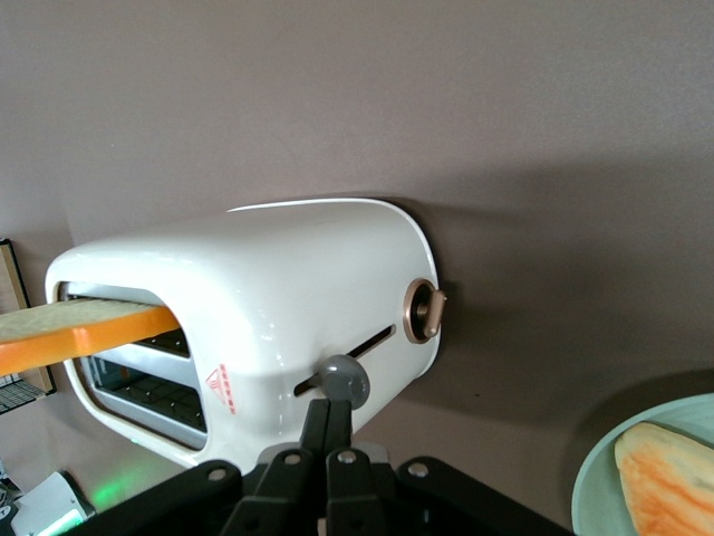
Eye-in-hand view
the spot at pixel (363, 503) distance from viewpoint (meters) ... 0.084
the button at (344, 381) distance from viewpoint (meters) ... 0.175
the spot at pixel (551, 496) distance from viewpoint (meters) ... 0.286
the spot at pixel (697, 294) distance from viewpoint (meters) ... 0.214
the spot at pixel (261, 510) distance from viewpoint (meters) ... 0.082
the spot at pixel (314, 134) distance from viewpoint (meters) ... 0.325
